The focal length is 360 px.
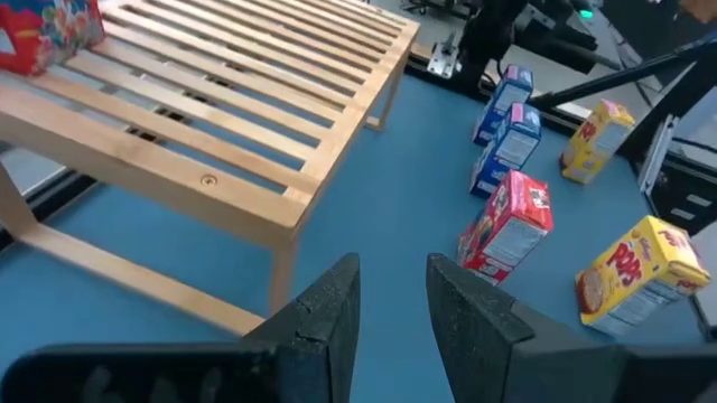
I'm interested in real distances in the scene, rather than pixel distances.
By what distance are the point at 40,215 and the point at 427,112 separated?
1.840 feet

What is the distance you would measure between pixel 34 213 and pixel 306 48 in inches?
11.89

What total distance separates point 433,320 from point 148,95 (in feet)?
0.78

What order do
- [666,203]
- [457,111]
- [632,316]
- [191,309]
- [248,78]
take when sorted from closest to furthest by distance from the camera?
1. [248,78]
2. [191,309]
3. [632,316]
4. [457,111]
5. [666,203]

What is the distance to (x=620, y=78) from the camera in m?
0.65

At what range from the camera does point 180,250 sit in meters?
0.36

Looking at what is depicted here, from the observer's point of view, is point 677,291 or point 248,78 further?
point 677,291

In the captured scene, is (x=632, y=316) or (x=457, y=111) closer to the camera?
(x=632, y=316)

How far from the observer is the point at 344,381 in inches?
2.92

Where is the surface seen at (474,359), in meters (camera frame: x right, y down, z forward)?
(0.022, 0.031, 0.071)

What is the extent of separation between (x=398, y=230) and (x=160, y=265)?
26.1 cm

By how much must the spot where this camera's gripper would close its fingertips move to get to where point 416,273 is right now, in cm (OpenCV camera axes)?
(5.1, 5.9, 30.0)

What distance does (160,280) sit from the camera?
0.33m

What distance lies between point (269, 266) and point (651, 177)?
0.70 m

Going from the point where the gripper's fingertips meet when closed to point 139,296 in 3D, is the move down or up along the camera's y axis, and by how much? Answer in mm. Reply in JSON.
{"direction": "down", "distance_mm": 62}

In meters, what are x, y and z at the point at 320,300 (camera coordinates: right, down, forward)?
(-0.008, 0.020, 0.074)

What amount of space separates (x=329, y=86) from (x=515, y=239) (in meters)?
0.22

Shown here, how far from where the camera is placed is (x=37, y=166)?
14.52 inches

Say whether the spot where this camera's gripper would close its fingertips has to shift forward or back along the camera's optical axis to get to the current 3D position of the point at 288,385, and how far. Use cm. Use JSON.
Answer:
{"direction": "back", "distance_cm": 7.1}

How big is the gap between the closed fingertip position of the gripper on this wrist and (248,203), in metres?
0.12

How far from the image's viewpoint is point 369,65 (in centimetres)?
35.4

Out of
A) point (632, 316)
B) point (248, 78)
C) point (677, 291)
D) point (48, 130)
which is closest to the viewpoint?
point (48, 130)

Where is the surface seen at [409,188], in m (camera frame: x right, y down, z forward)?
(0.067, -0.022, 0.508)

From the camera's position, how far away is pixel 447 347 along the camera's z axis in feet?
0.28

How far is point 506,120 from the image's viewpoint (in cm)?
47.8

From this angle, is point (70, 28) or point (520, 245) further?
point (520, 245)

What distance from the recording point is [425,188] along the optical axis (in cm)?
51.7
